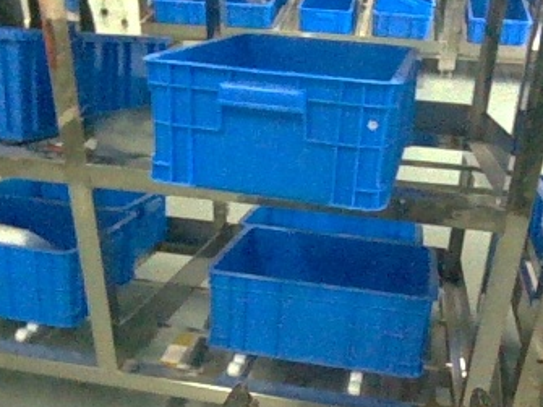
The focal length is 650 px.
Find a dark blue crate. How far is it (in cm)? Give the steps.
Position in the image: (331, 300)
Edges: (211, 283), (431, 313)
Size in pixels = sqrt((431 - 211)^2 + (313 - 283)^2) = 222 px
Actual size: about 40.7 cm
Depth = focal length * actual size / size in pixels = 650 * 40.7 / 222 = 119.2 cm
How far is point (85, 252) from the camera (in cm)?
108.1
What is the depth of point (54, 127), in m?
1.13
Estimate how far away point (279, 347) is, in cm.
125.5
